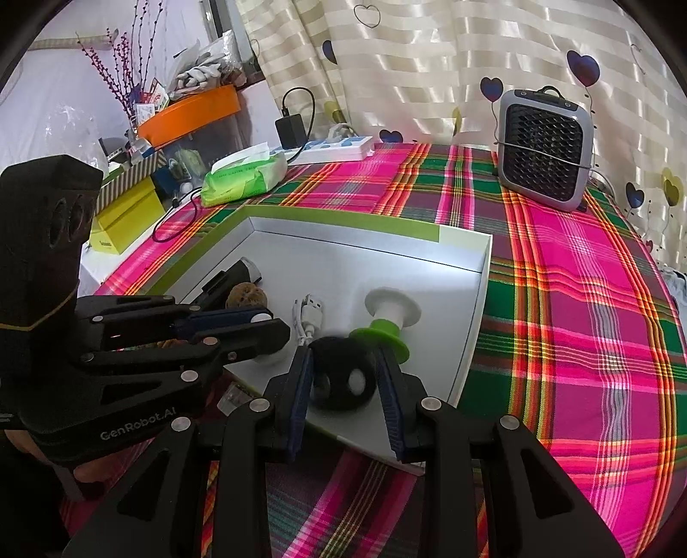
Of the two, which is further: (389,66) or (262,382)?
(389,66)

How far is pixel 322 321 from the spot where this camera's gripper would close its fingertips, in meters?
0.05

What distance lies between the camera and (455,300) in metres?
0.17

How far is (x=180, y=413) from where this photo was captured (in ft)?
0.25

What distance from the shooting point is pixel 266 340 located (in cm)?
13.6

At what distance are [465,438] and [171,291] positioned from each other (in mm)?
246

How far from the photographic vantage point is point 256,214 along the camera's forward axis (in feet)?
0.86

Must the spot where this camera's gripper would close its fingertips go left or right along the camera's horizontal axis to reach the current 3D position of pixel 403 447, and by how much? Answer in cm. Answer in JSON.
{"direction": "right", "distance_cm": 1.7}

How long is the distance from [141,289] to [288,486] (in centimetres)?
29.1

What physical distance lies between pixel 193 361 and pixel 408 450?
8.8cm

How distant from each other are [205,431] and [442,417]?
7.4 cm

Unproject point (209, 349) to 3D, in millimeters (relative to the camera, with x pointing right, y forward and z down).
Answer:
(-58, 103, 27)

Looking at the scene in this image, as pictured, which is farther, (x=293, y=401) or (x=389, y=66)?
(x=389, y=66)

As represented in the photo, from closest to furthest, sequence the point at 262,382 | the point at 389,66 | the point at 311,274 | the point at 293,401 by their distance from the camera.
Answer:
1. the point at 293,401
2. the point at 262,382
3. the point at 311,274
4. the point at 389,66

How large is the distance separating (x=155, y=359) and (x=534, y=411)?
184mm

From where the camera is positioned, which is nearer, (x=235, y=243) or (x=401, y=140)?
(x=235, y=243)

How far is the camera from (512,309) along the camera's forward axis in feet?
0.50

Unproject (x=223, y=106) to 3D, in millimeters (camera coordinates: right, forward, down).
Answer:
(-267, 446, -407)

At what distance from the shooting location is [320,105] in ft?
1.43

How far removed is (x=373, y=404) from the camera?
0.425ft

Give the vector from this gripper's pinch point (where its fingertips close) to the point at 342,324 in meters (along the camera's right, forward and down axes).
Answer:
(-0.001, 0.043, -0.013)

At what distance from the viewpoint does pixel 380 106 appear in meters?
0.40

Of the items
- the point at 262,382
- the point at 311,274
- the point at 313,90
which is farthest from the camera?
the point at 313,90

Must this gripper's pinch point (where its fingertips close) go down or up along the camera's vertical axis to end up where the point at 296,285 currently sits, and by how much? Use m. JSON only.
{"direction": "up", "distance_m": 0.038}

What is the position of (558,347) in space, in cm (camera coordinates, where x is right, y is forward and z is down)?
(13.8, 12.3, 3.8)

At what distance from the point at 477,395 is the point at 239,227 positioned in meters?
0.26

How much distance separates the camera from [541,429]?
94mm
